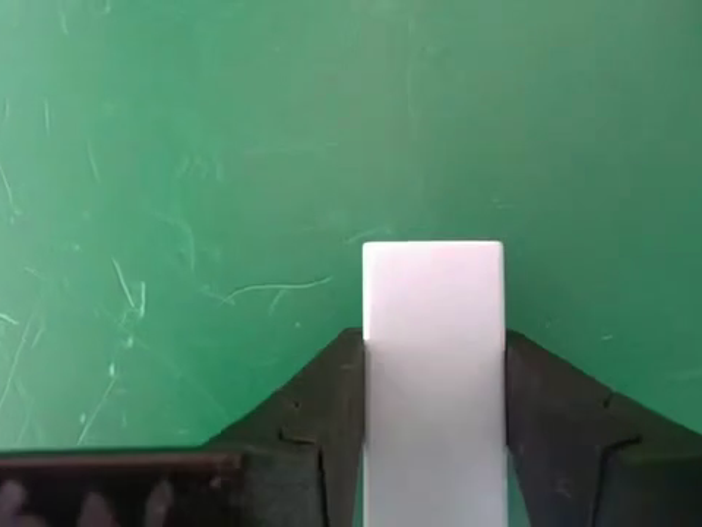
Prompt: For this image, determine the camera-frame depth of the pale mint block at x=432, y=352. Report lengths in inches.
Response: Approximately 3.5 inches.

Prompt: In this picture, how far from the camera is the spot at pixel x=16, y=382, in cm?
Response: Approximately 11.0 centimetres.

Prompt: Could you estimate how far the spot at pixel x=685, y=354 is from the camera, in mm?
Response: Approximately 98 millimetres.

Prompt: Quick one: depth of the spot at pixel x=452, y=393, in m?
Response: Approximately 0.089 metres.

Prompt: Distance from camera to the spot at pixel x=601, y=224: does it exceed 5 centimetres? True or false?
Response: True.

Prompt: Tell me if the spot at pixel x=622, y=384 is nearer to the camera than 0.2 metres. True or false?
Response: True.

